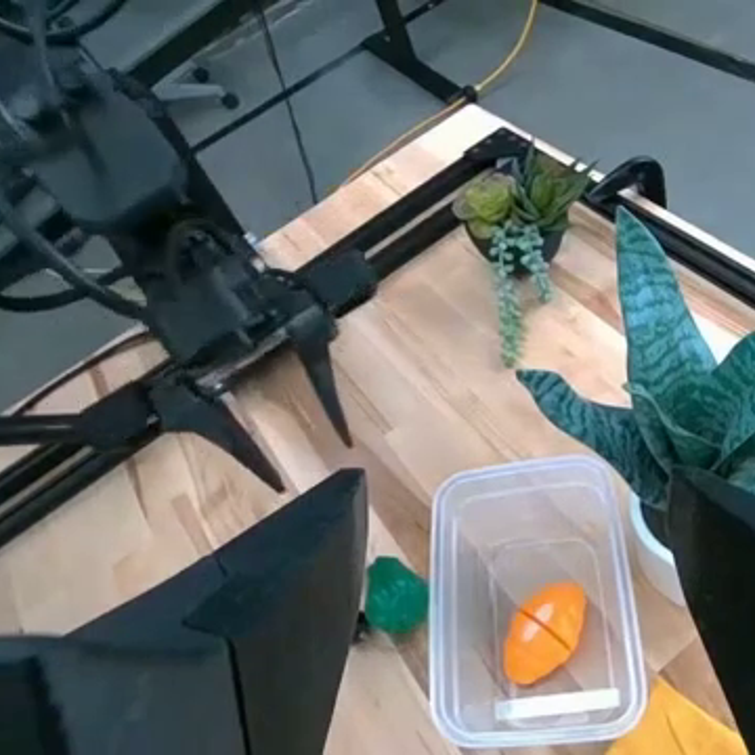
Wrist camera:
> Pulling the white plant pot at (655,563) to centre it in the picture: is the trailing edge its right or left side?
right
> If this photo were cropped to just its right half, would most of the white plant pot at (655,563) survive the crop?
yes
